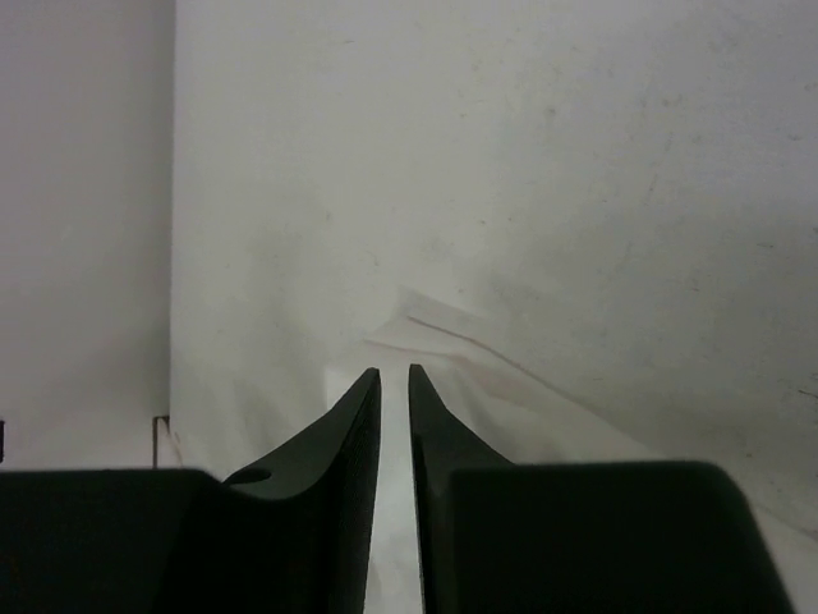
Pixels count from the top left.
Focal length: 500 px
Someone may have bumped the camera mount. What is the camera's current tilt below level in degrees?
36
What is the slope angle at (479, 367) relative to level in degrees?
0
